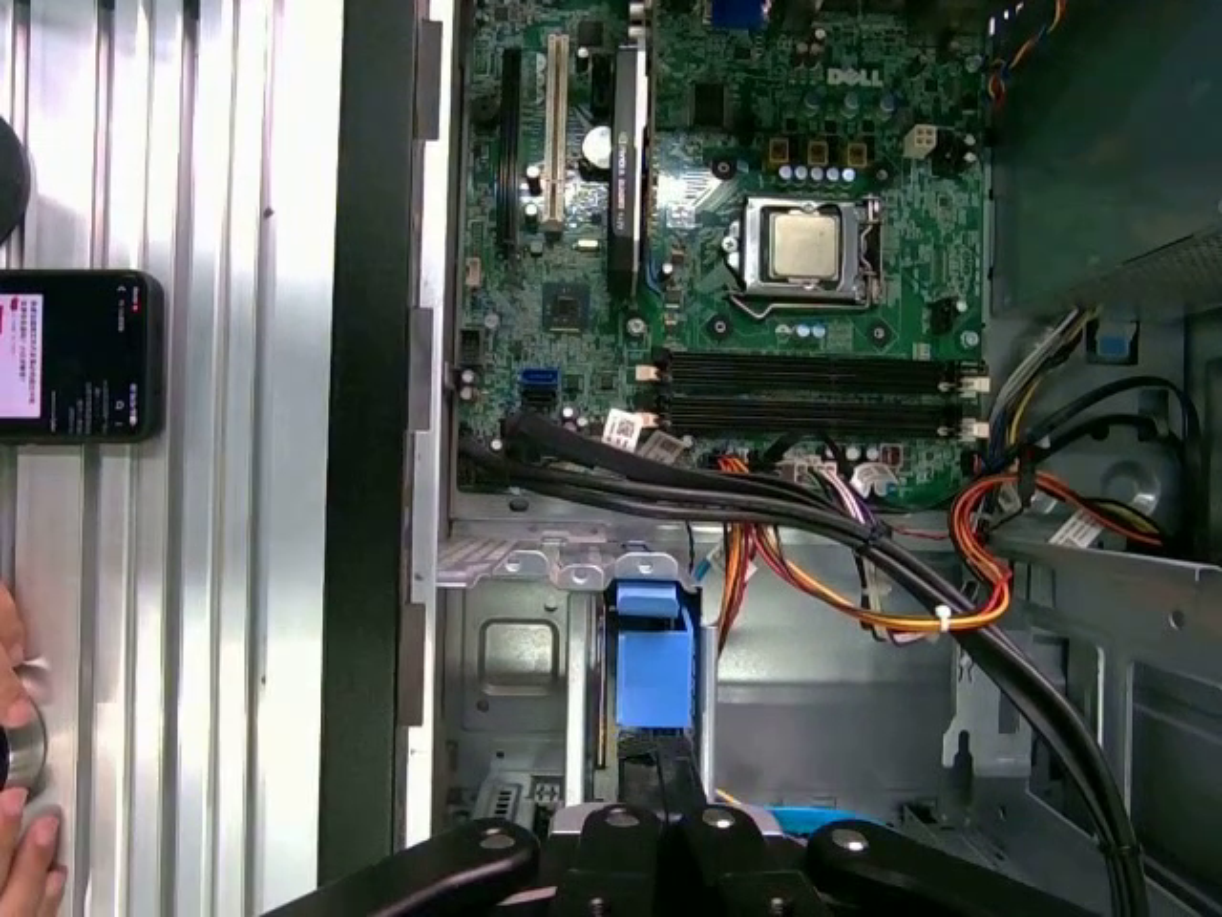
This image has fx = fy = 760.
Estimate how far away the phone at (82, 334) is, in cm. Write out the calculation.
Real size ~ 7.8 cm
Edges: (82, 272), (82, 442)
Size in pixels = 442 - 272 = 170 px
Depth = focal length * real size / size in pixels = 760 * 7.8 / 170 = 34.9 cm
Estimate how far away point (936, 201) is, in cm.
35.3
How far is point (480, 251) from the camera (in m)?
0.344
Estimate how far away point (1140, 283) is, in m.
0.295
